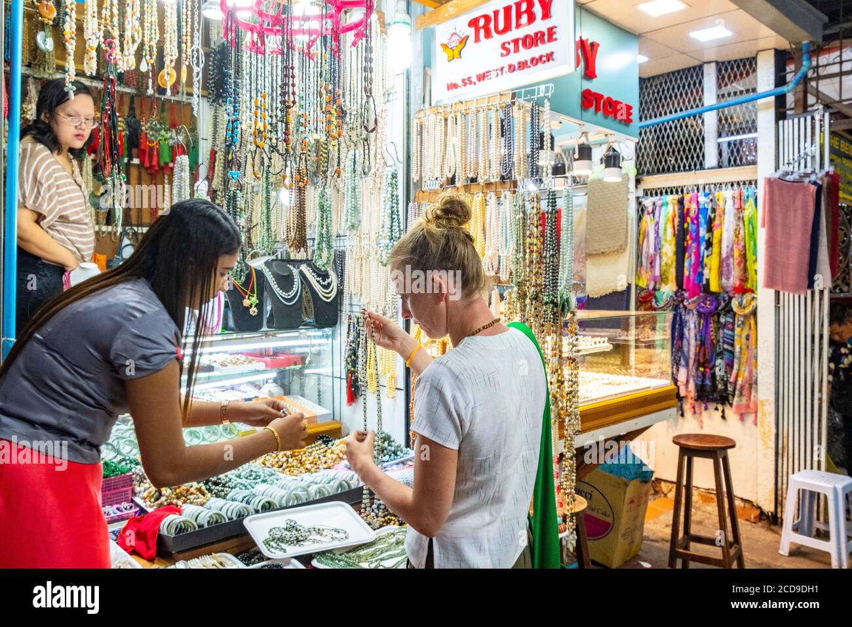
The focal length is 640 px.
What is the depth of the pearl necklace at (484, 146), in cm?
310.0
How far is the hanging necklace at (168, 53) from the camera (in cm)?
224.8
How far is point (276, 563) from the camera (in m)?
2.059
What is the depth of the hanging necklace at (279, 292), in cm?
316.4
